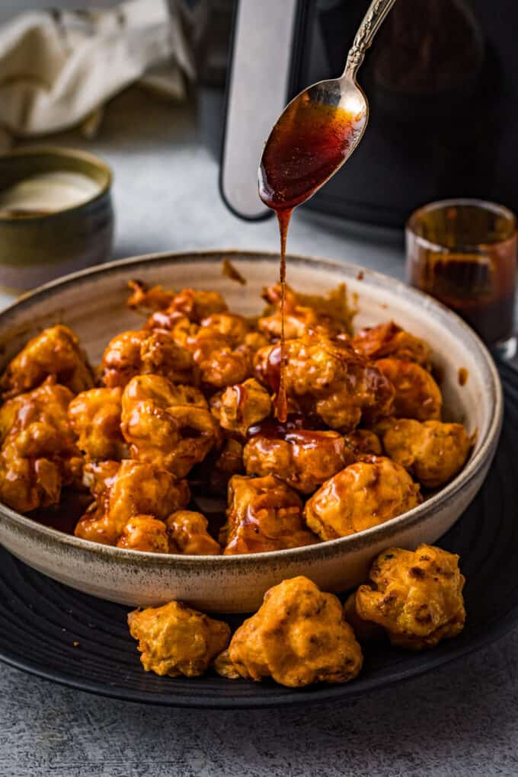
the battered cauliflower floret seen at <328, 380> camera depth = 58.8 cm
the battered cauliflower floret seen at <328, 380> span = 5.8 cm
